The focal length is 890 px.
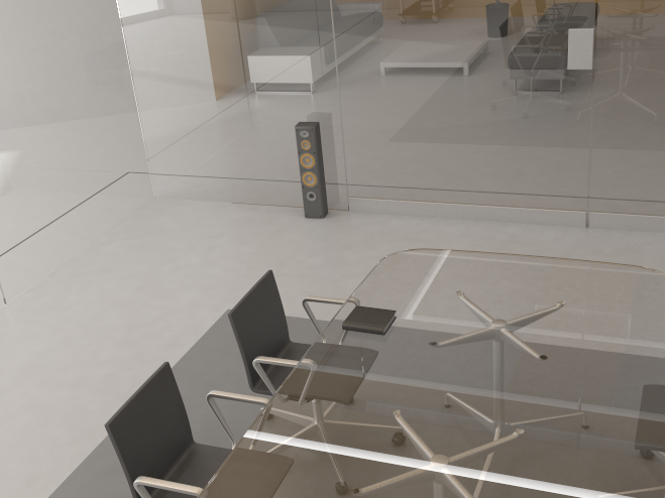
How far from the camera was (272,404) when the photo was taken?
3246 mm

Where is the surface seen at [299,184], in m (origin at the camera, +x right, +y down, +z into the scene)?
(-0.25, -0.48, 6.77)

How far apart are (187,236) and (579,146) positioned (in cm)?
281

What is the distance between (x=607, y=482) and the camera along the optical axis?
8.93ft

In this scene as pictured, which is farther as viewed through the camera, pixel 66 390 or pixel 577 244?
pixel 577 244

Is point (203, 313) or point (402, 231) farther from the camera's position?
point (402, 231)

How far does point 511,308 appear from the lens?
147 inches

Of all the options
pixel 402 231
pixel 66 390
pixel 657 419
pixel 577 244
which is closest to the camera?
pixel 657 419

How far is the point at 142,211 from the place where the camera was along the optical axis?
7085 millimetres

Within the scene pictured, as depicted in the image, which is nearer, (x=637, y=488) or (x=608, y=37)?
(x=637, y=488)

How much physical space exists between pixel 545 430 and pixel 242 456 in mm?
1013

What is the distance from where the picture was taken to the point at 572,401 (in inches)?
122

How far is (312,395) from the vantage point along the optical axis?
3.28m

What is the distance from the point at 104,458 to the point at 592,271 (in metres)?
2.42

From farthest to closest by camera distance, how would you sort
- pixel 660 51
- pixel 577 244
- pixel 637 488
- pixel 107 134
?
pixel 107 134, pixel 577 244, pixel 660 51, pixel 637 488

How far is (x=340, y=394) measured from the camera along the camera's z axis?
10.7 feet

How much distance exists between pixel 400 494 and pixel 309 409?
565 mm

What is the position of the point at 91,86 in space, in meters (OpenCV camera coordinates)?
(-1.75, -1.18, 6.47)

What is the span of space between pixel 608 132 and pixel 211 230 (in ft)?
9.35

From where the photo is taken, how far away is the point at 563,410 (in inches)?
121

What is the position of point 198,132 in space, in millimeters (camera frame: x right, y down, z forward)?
(-1035, -897, 6896)

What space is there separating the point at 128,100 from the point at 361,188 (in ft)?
6.40

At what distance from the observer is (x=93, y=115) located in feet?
21.4
